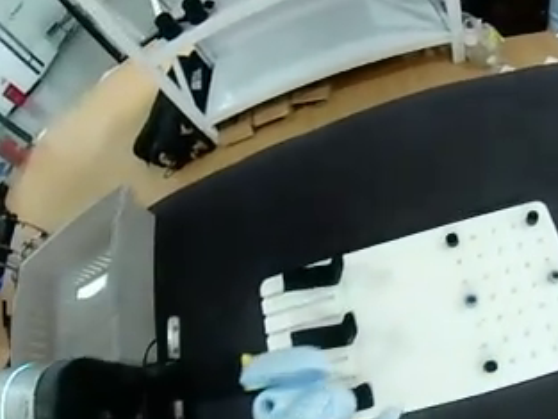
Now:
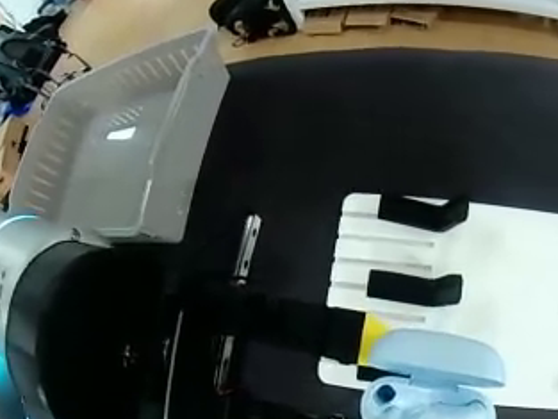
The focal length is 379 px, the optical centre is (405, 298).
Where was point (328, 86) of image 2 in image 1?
[227, 199]
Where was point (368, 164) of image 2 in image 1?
[271, 251]
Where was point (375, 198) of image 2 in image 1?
[279, 278]
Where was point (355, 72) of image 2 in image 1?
[244, 179]
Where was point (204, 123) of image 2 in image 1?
[145, 261]
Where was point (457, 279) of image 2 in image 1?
[350, 317]
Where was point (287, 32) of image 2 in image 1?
[208, 150]
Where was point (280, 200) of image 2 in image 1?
[217, 303]
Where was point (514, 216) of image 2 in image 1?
[389, 248]
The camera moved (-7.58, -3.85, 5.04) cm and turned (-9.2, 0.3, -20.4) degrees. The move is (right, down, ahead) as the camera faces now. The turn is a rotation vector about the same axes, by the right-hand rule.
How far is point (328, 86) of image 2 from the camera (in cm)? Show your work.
In image 1: (227, 199)
Lens distortion: too large to triangulate
Depth by eye ≈ 34.0 cm
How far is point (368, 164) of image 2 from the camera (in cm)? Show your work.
In image 1: (271, 251)
Lens distortion: too large to triangulate
Depth by eye ≈ 32.0 cm
